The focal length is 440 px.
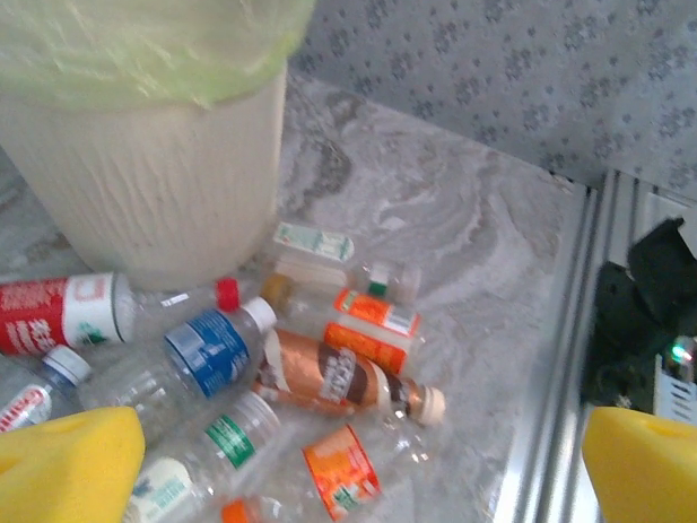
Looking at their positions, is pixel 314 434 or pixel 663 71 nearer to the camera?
pixel 314 434

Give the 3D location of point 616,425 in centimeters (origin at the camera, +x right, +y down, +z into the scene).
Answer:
(5.1, 3.1, 8.2)

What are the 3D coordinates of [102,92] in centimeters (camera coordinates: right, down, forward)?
(-13.7, -9.4, 24.7)

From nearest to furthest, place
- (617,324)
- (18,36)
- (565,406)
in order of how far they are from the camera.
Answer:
(18,36)
(565,406)
(617,324)

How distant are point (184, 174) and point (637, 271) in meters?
0.412

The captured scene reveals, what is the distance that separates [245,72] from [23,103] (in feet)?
0.431

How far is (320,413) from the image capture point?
391mm

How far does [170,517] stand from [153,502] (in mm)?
16

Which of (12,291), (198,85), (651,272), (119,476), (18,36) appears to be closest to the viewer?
(119,476)

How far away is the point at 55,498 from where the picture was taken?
69mm

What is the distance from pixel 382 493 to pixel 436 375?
4.75 inches

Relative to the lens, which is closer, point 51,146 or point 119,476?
point 119,476

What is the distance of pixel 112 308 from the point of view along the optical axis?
367mm

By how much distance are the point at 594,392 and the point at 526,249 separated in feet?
0.626

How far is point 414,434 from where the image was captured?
39.0 centimetres

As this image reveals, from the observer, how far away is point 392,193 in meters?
0.580

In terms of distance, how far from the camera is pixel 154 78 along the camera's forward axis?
251mm

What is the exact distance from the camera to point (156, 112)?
0.274 m

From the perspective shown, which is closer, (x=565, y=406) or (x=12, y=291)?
(x=12, y=291)

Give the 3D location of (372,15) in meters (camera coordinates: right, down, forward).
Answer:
(0.037, -0.388, 0.697)

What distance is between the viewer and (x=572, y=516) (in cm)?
36.4

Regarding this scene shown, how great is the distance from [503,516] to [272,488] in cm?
19.1

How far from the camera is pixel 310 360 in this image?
0.356 meters
